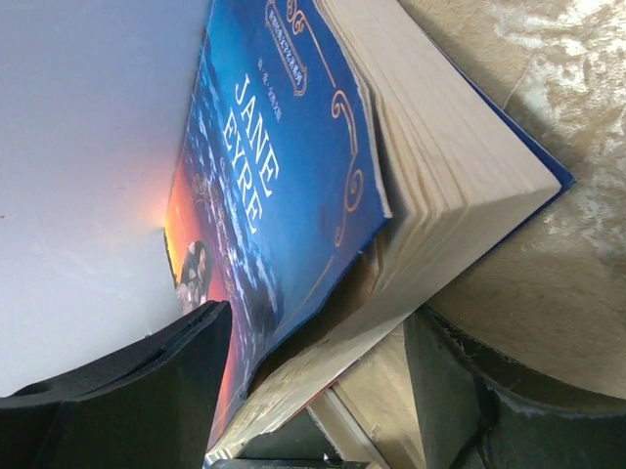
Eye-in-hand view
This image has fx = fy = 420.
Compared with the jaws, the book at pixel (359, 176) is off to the right.
